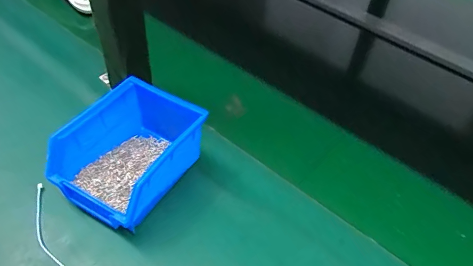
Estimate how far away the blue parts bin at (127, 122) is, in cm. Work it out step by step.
Opposite edges: (175, 96), (75, 205)
True span ≈ 16.0 cm
Apparent span = √((175 − 75)² + (205 − 96)²) = 148 px
Focal length ≈ 360 px
Depth = focal length × true span ÷ apparent span = 360 × 16.0 ÷ 148 = 38.9 cm
